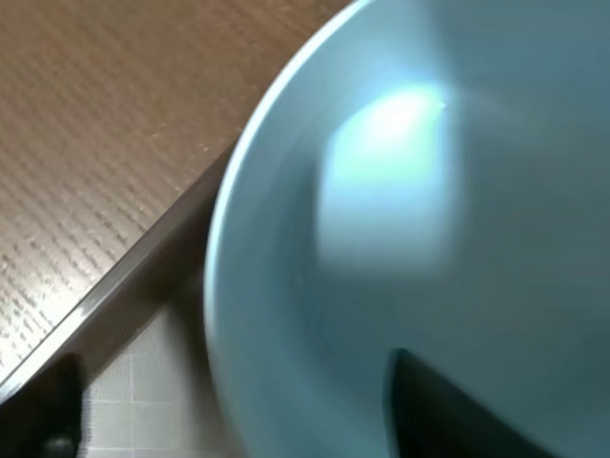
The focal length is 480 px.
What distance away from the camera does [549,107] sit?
12.1 cm

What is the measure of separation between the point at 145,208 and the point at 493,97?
0.093 meters

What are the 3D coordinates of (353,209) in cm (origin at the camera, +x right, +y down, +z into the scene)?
(1.2, -0.5, 12.4)

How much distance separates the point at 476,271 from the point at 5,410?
0.360 ft

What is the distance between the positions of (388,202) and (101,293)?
0.079 m

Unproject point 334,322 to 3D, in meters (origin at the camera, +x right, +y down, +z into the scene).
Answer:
(0.007, 0.023, 0.122)

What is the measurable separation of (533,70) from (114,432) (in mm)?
138

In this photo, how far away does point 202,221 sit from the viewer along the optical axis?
0.405 feet

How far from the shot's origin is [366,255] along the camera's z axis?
0.411ft

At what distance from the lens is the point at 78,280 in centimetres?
12.5

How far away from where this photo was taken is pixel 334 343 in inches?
4.74

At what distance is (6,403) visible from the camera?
6.6cm

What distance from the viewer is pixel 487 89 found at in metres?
0.120

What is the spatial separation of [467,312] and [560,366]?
0.085ft

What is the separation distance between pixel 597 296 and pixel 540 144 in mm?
41

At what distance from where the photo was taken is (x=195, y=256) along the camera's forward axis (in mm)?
125

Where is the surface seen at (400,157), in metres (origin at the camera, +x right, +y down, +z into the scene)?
(0.024, -0.018, 0.126)

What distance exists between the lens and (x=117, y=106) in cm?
12.6
